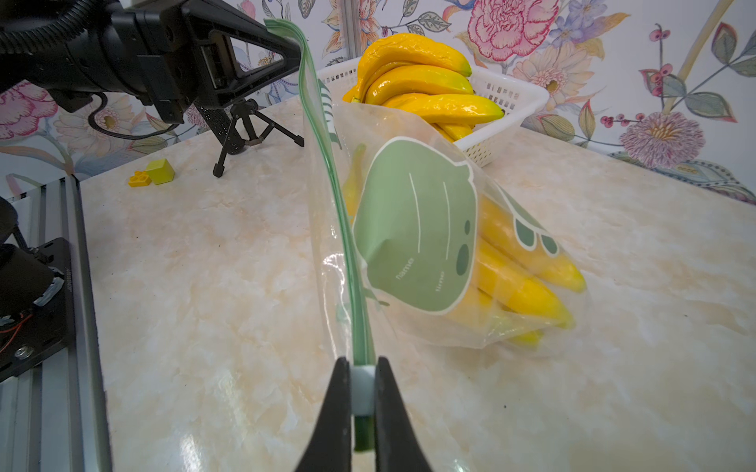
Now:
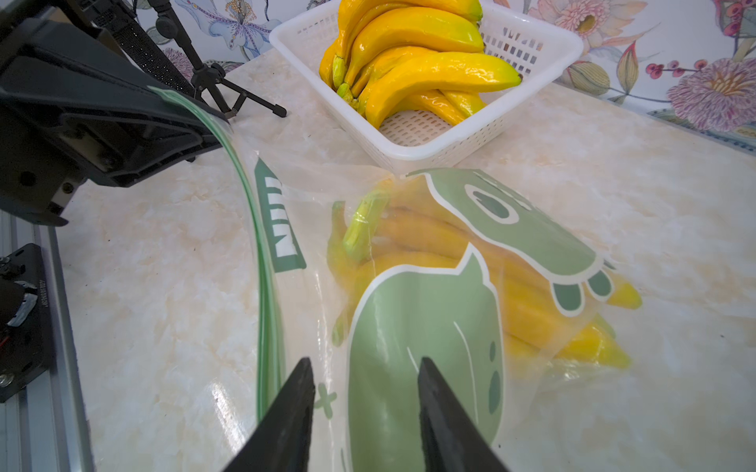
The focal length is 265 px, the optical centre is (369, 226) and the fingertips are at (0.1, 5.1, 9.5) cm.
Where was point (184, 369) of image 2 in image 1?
[205, 345]
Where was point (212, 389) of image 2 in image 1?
[233, 362]
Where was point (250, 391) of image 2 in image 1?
[269, 364]
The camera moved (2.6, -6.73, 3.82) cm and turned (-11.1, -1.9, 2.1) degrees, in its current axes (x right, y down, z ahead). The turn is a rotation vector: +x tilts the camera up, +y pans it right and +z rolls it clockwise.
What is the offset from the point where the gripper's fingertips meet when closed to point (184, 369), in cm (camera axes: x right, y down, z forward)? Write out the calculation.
Same point in image 1: (205, 345)
Lens distortion: small
Without the rotation = (205, 345) rotated by (11.1, 1.9, -2.1) degrees = (230, 291)
Parallax in y = 291 - 369 = -78 px
Pixels from centre = 291 - 226 = 65 px
Depth = (focal length × move down - pixels from centre × move ahead) / parallax = (265 × (-6.73) - 65 × 3.82) / (-78) = (-1783.45 - 248.3) / (-78) = -2031.75 / (-78) = 26.0 cm
Right of the camera ≈ -18.2 cm
Down from the camera ≈ 13.2 cm
Offset = (right, down, depth) - fingertips = (-18.2, 13.2, 26.0) - (0.1, 5.1, 9.5) = (-18.3, 8.1, 16.5) cm
Is that point where the fingertips would close? no
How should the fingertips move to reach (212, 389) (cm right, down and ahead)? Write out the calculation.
Same point in image 1: (233, 362)
Lens distortion: small
Without the rotation = (233, 362) rotated by (11.1, 1.9, -2.1) degrees = (257, 305)
Parallax in y = 305 - 389 = -84 px
Pixels from centre = 305 - 226 = 79 px
Depth = (focal length × move down - pixels from centre × move ahead) / parallax = (265 × (-6.73) - 79 × 3.82) / (-84) = (-1783.45 - 301.78) / (-84) = -2085.23 / (-84) = 24.8 cm
Right of the camera ≈ -14.7 cm
Down from the camera ≈ 14.3 cm
Offset = (right, down, depth) - fingertips = (-14.7, 14.3, 24.8) - (0.1, 5.1, 9.5) = (-14.8, 9.2, 15.3) cm
Is that point where the fingertips would close? no
